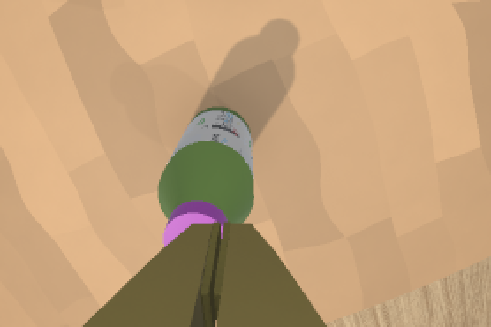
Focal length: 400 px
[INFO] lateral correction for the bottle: left
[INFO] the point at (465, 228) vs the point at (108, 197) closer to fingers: point at (108, 197)
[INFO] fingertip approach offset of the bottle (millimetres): 92
